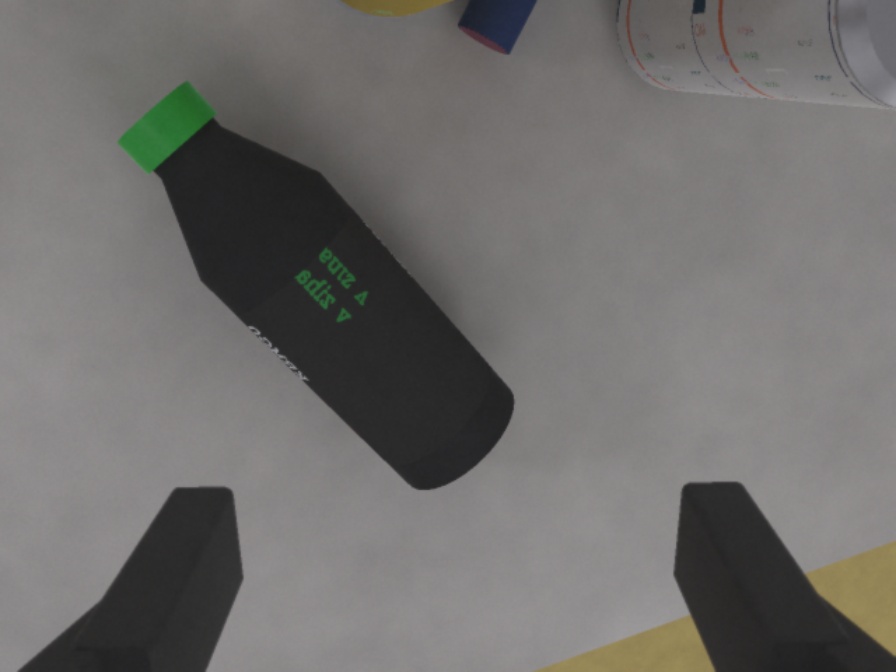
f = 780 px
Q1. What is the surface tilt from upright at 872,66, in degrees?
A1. 46

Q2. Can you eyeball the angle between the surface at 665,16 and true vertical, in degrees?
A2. 0

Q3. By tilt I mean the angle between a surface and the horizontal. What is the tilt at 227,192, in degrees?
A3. 26

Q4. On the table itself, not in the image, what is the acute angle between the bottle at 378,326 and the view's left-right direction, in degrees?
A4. 51

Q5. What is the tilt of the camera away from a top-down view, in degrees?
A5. 22

